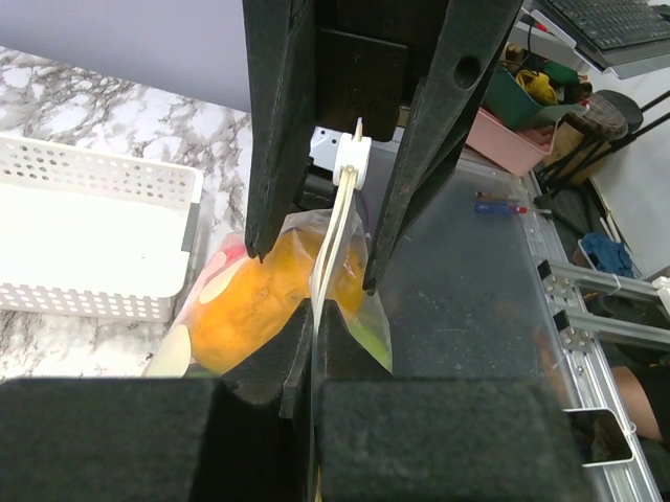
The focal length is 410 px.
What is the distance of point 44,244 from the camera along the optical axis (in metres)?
0.524

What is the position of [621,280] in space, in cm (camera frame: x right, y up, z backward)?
(56.1, -4.9, -80.5)

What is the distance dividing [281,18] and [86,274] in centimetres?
50.0

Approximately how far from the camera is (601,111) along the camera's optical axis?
1742 millimetres

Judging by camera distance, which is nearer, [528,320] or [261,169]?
[261,169]

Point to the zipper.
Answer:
[334, 225]

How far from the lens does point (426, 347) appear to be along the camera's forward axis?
61.1 cm

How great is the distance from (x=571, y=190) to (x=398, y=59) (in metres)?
2.903

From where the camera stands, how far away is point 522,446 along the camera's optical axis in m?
0.030

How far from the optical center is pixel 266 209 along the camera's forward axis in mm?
150

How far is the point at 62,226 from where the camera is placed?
0.546 metres

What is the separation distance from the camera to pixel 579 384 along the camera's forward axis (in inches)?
25.99

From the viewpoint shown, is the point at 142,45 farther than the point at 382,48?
Yes

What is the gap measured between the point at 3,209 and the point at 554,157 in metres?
2.291

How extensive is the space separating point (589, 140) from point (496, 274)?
4.866 ft

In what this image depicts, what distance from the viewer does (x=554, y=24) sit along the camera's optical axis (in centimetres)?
54.3

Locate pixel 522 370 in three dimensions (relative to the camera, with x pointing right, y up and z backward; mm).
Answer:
(291, -181, -642)

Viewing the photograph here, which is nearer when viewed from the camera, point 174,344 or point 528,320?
point 174,344
